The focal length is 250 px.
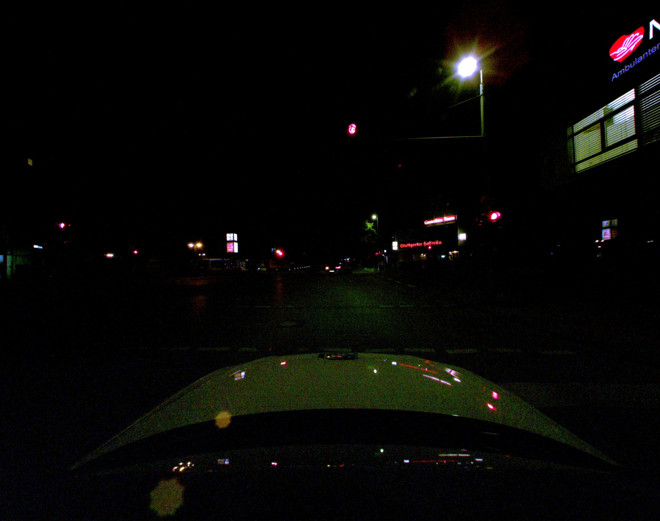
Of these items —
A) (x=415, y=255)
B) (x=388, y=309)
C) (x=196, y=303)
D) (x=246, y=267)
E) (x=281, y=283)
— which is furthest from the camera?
(x=246, y=267)

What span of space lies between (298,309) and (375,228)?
1351 inches

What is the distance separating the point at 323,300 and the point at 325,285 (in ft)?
19.0

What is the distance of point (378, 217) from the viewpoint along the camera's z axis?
39.3 metres

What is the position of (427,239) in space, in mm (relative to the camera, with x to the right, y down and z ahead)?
(13721, -2943, 36592)

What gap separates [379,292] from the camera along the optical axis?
11894 mm

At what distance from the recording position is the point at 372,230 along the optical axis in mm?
38617

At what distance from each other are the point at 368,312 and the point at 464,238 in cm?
3006

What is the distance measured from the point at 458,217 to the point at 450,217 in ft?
3.09

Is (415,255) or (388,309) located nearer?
(388,309)

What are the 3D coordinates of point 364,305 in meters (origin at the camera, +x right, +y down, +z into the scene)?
(0.99, 1.55, 8.26)

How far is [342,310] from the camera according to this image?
7611mm

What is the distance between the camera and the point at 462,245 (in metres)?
34.2

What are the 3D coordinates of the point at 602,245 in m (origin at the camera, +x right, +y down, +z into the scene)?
(14.55, -0.72, 13.42)

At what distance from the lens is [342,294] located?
1133 centimetres

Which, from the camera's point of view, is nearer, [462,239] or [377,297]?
[377,297]

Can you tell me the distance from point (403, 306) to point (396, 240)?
3734cm

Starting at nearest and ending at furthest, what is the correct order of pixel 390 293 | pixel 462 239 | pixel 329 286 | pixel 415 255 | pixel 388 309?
pixel 388 309 → pixel 390 293 → pixel 329 286 → pixel 462 239 → pixel 415 255

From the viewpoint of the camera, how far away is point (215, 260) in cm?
5104

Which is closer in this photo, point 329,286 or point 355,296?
point 355,296

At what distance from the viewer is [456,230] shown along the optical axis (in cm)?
3310

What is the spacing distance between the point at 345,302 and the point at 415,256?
3440 cm

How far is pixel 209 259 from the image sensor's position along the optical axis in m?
49.8
